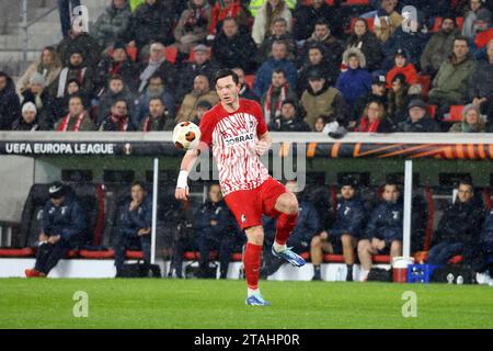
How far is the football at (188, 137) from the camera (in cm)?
1321.1
